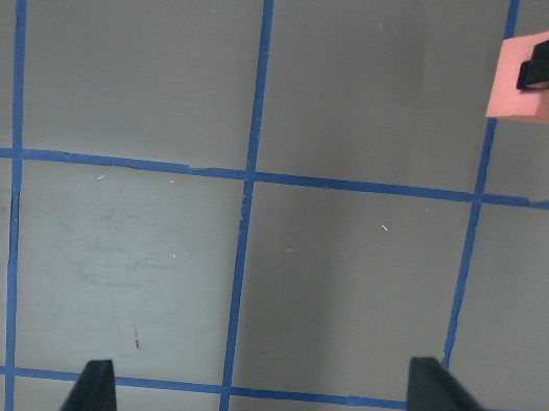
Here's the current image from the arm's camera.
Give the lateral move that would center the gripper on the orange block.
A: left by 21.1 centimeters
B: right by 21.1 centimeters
B
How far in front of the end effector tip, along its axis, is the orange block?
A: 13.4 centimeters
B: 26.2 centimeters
B
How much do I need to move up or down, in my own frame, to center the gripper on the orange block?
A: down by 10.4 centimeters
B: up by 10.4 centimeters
B
